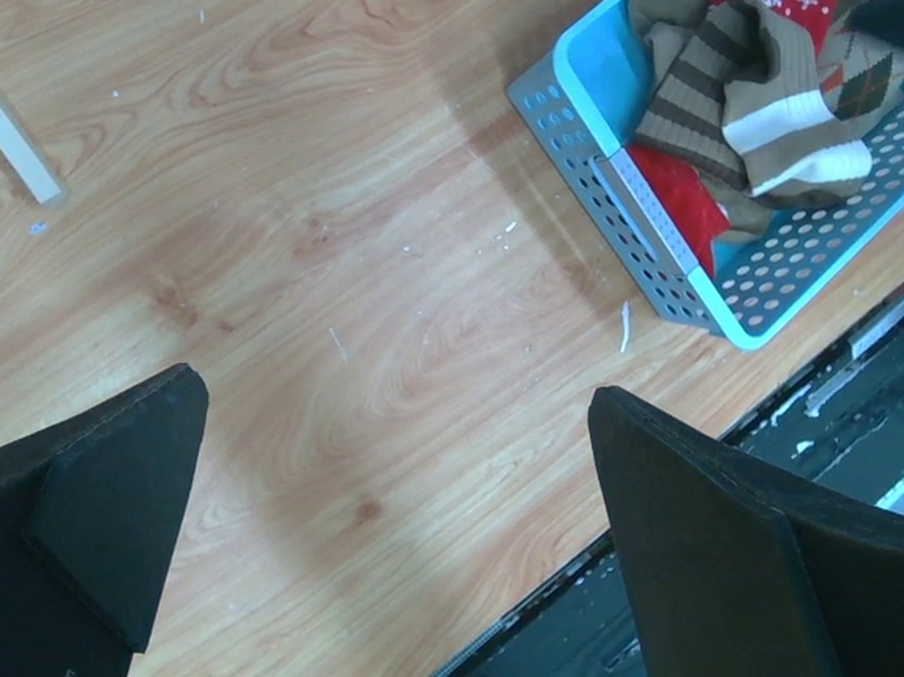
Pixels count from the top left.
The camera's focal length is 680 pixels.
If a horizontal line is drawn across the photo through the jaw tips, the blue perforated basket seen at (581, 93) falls above it.
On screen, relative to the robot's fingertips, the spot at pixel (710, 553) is lower.
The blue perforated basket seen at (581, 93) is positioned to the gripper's right.
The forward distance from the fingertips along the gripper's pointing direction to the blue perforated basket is 0.227 m.
